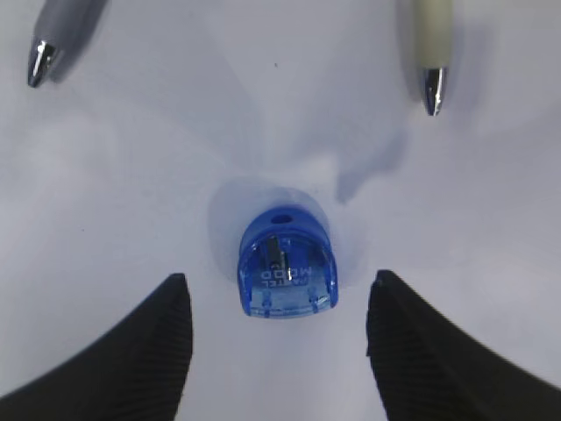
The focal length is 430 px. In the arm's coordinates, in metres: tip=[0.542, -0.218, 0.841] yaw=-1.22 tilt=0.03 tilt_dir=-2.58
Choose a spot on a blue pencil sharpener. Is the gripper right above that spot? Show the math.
Blue pencil sharpener: at (286, 262)
Where the gripper would land: (275, 229)
Error right in the image ≈ 0.004 m
Error up in the image ≈ -0.012 m
Image right, in the arm's axes = (cos(yaw), sin(yaw)) = (cos(-1.22), sin(-1.22)) = (0.344, -0.939)
Image up, in the arm's axes = (-sin(yaw), cos(yaw)) = (0.939, 0.344)
Move = error right · image right + error up · image up = 0.004 · (0.344, -0.939) + (-0.012) · (0.939, 0.344) = (-0.010, -0.008) m
Target = tip + move = (0.542, -0.218) + (-0.010, -0.008) = (0.532, -0.226) m
Length of the move = √((-0.010)² + (-0.008)²) = 0.013 m
Lined up (within 0.02 m)? 0.013 < 0.02, so yes
